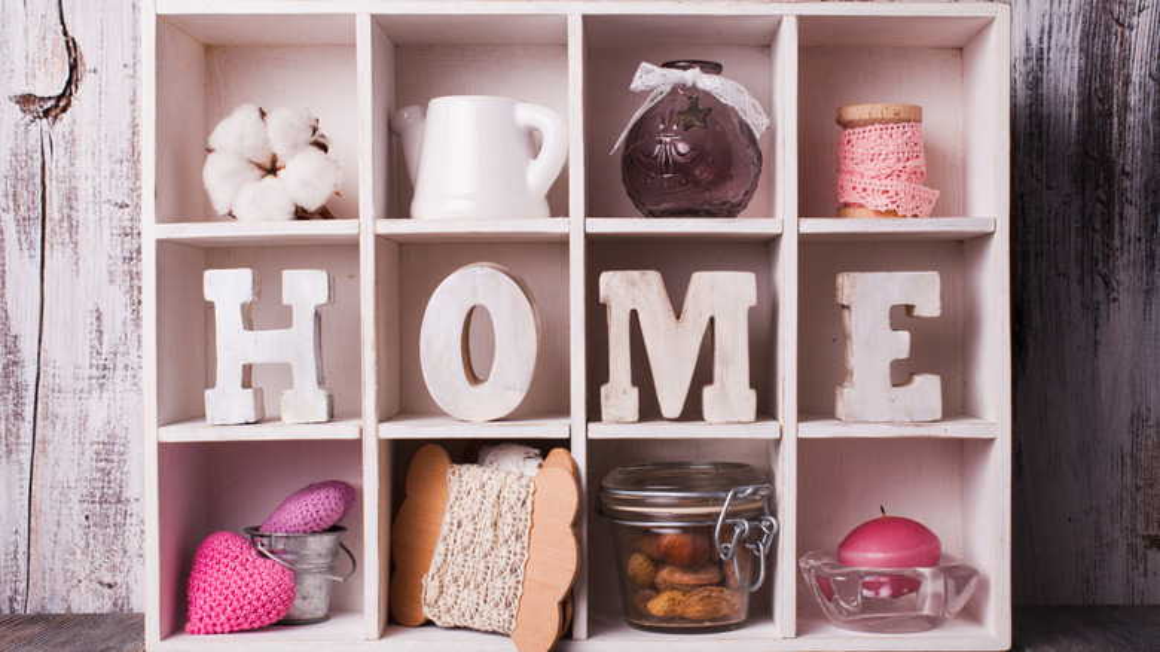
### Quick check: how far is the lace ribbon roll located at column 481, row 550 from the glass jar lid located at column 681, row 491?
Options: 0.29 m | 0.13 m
0.13 m

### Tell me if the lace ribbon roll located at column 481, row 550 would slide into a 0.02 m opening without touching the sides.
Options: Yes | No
No

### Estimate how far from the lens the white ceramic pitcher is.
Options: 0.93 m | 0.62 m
0.93 m

